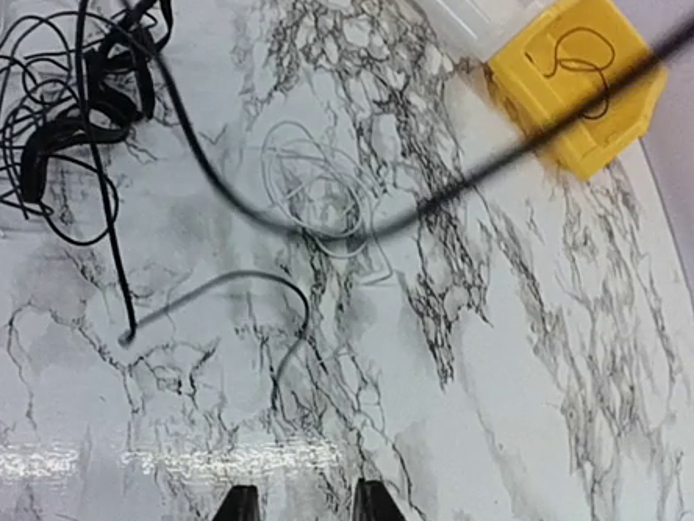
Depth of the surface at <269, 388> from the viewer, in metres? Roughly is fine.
0.26 metres.
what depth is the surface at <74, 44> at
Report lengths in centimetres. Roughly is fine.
28 centimetres.
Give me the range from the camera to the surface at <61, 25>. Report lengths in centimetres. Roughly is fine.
28 centimetres.
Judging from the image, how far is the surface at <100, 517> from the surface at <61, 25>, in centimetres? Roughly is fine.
28 centimetres.
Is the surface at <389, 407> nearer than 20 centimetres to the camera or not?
No.
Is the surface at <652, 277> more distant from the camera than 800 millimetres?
No.
